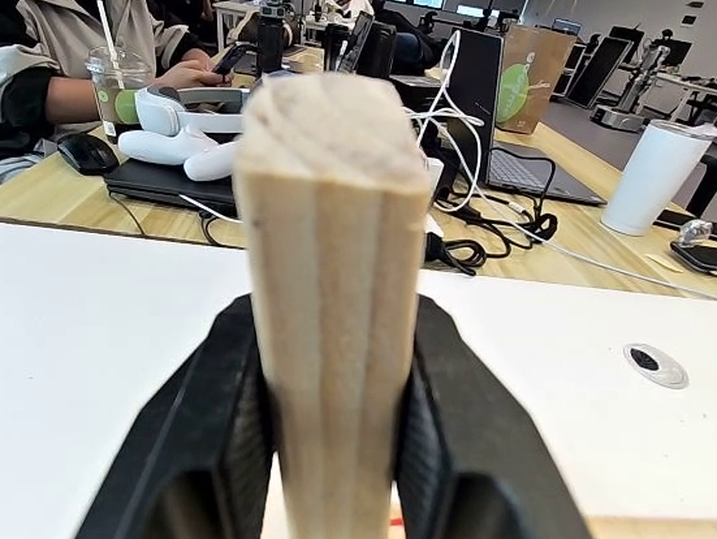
pixel (186, 142) depth estimate (inches) = 20
pixel (691, 387) distance from pixel (266, 20) (inches) = 48
pixel (266, 20) distance from viewpoint (inches) = 44
distance from camera to pixel (691, 387) (inches) = 15
spatial distance pixel (674, 232) to pixel (194, 76) (inches) = 37
foreground pick, pixel (194, 76) vs pixel (670, 358) = pixel (670, 358)
